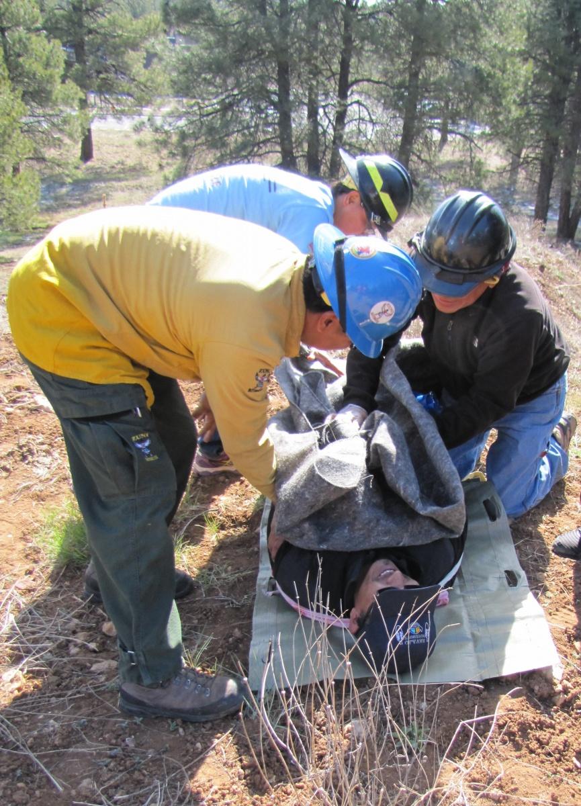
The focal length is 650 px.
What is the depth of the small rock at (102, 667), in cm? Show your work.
Endpoints: (90, 669), (117, 663)
Real span: about 10.2 cm
Apparent span = sqrt((117 - 90)^2 + (669 - 663)^2) = 28 px
Distance from the camera = focal length * real span / apparent span = 650 * 10.2 / 28 = 236.8 cm
